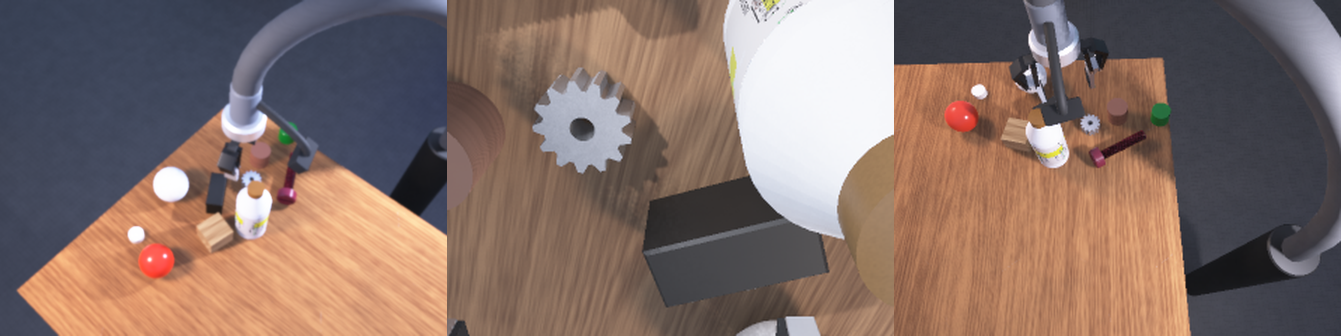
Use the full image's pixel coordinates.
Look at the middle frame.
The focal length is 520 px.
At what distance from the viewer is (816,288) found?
266 mm

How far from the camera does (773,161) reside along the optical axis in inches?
4.40

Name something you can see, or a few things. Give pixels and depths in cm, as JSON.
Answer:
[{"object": "bottle", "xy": [872, 114], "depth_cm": 9.2}, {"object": "block", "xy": [725, 243], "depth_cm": 20.3}, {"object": "gear", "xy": [579, 133], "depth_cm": 21.8}]

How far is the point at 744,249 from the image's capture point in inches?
8.04

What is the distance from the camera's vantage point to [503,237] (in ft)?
0.85

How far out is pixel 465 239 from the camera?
26.1cm
